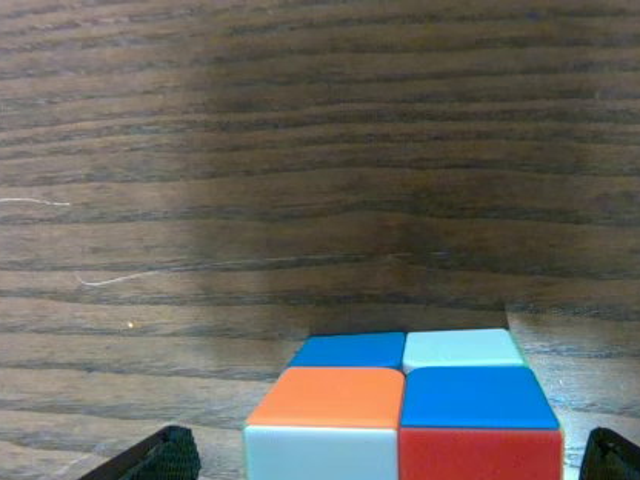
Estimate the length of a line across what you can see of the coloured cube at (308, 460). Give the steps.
Real size ≈ 2.3 cm
Edge pixels: (246, 460), (396, 460)
Size in the image = 396 − 246 = 150 px
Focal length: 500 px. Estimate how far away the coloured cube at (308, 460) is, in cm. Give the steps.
Depth = focal length × real size ÷ size in the image = 500 × 2.3 ÷ 150 = 7.7 cm
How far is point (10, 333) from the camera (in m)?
0.135
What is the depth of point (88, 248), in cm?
12.8
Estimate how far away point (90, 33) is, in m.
0.119
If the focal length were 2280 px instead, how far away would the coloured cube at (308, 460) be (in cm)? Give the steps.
Depth = focal length × real size ÷ size in the image = 2280 × 2.3 ÷ 150 = 35.0 cm
